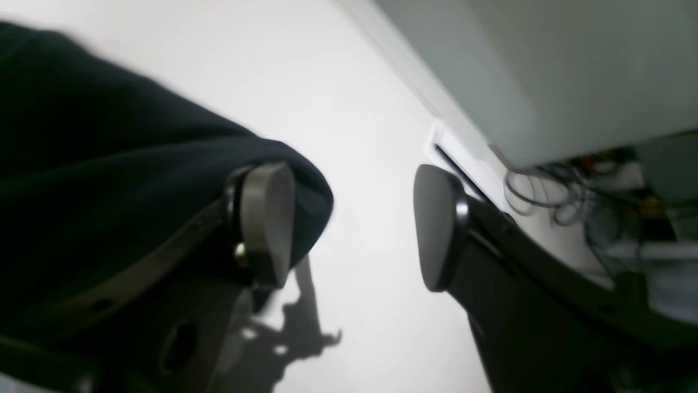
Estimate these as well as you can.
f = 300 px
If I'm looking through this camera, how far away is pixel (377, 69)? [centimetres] 40.8 centimetres.
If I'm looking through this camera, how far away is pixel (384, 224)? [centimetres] 38.9 centimetres.
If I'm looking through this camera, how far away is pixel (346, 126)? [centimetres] 36.9 centimetres.
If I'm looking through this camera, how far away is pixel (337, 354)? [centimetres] 32.3 centimetres.
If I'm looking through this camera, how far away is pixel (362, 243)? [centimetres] 36.5 centimetres.
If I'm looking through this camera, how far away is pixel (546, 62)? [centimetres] 39.4 centimetres.
